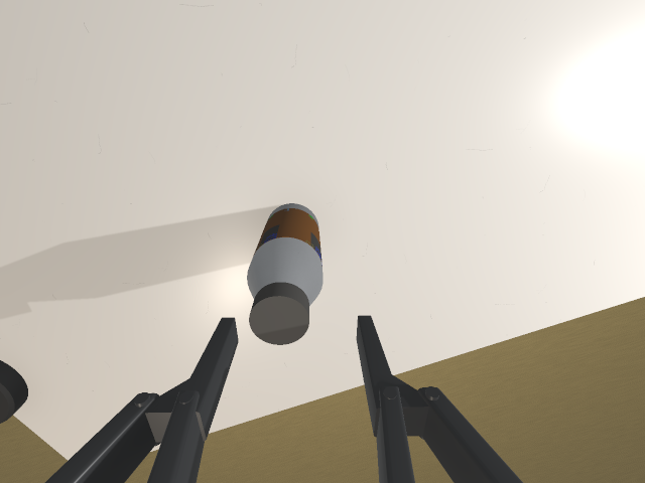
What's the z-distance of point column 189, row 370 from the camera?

0.330 m

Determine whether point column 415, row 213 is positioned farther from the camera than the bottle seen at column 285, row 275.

yes

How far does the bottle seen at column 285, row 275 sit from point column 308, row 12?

0.184 m

